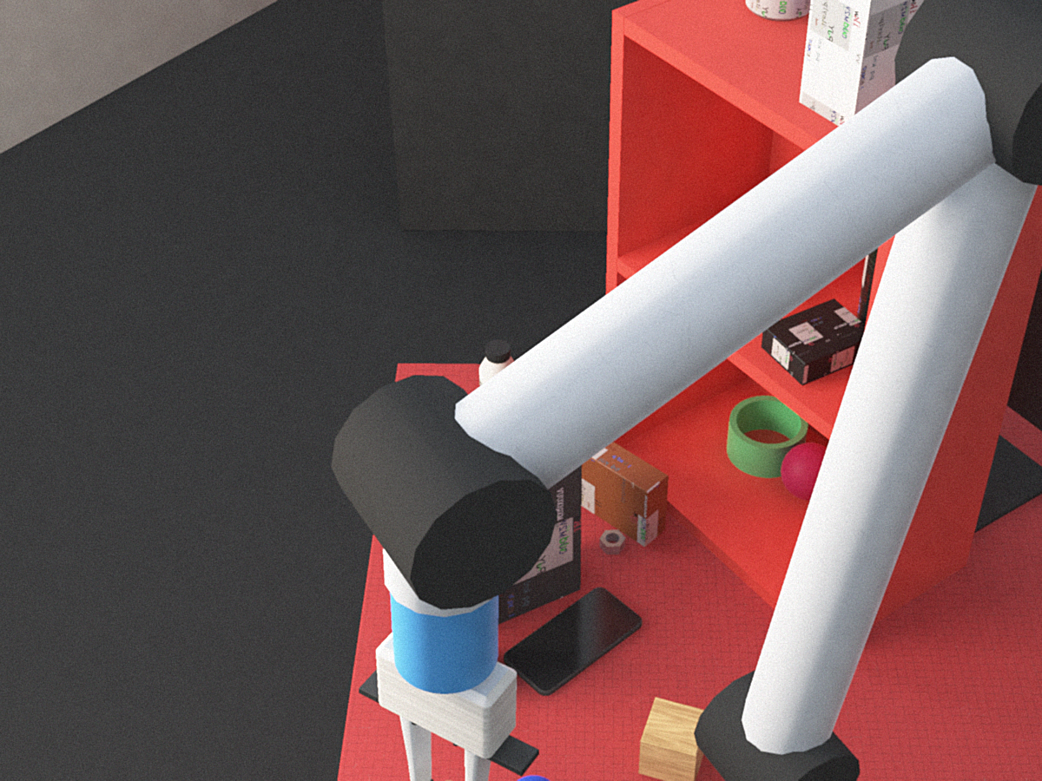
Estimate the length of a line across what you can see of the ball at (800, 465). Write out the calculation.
Real span ~ 6.1 cm
Edge pixels: (792, 494), (808, 443)
Span in pixels = sqrt((808 - 792)**2 + (494 - 443)**2) = 53 px
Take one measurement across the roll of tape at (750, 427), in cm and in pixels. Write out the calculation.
Real span ~ 8.5 cm
Edge pixels: (730, 413), (786, 454)
Span in pixels = sqrt((786 - 730)**2 + (454 - 413)**2) = 69 px
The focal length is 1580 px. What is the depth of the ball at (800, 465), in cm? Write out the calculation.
Distance from the camera = focal length * real span / span in pixels = 1580 * 6.1 / 53 = 181.8 cm
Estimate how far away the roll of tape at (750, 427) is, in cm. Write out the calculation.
Distance from the camera = focal length * real span / span in pixels = 1580 * 8.5 / 69 = 194.6 cm
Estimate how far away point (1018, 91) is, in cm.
91.9
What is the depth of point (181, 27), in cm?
419.8
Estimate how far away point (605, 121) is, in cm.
339.6
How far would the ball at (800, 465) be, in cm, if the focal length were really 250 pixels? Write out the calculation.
Distance from the camera = focal length * real span / span in pixels = 250 * 6.1 / 53 = 28.8 cm
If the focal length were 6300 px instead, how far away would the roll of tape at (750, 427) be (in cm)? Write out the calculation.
Distance from the camera = focal length * real span / span in pixels = 6300 * 8.5 / 69 = 776.1 cm
